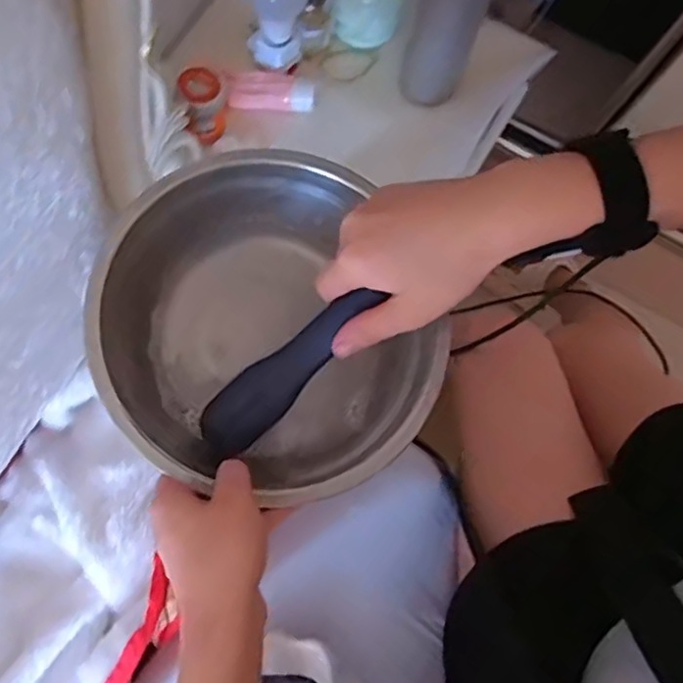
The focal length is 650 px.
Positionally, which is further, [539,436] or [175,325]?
[539,436]

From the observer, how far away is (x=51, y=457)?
52.8 centimetres

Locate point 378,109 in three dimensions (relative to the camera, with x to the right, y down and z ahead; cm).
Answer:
(3.9, -25.9, 73.7)

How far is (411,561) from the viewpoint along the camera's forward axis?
0.53 metres

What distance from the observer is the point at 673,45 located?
107.3 cm

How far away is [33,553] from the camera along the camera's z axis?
0.50m

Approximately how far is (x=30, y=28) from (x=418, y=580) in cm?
46.5

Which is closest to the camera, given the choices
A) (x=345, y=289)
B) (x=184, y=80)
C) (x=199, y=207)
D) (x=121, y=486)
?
(x=345, y=289)

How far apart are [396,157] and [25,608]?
0.60 m

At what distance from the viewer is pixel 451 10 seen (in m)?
0.65

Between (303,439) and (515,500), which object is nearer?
(303,439)

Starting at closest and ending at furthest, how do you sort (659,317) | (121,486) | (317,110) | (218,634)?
1. (218,634)
2. (121,486)
3. (317,110)
4. (659,317)

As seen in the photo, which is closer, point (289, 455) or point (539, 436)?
point (289, 455)

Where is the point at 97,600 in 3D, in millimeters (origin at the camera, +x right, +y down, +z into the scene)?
(-190, 201, 484)

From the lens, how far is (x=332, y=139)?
740mm

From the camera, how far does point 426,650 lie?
516mm

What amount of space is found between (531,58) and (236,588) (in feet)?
2.29

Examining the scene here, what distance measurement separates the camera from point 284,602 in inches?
18.72

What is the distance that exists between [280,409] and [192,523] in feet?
0.34

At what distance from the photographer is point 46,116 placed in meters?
0.34

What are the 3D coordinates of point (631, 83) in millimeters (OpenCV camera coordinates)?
(494, -444, 1194)

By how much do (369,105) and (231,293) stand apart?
14.41 inches

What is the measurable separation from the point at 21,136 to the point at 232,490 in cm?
22.2
